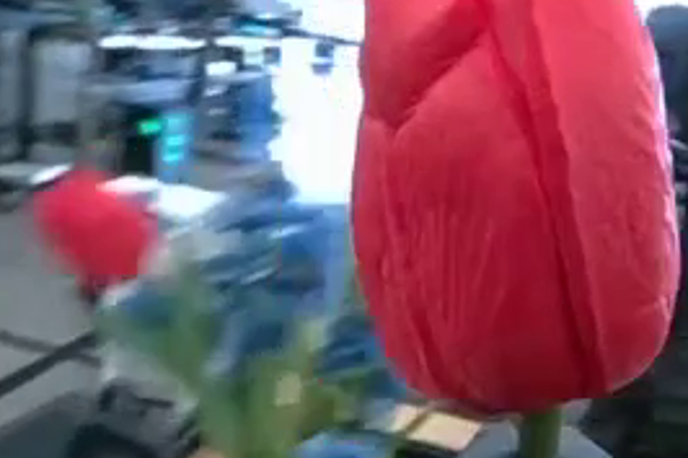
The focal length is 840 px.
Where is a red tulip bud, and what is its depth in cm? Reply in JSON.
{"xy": [513, 210], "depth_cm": 8.1}
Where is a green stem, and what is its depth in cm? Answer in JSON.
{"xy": [541, 425], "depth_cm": 9.2}
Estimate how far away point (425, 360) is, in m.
0.090
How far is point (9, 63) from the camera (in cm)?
452.5
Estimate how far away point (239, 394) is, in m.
0.358
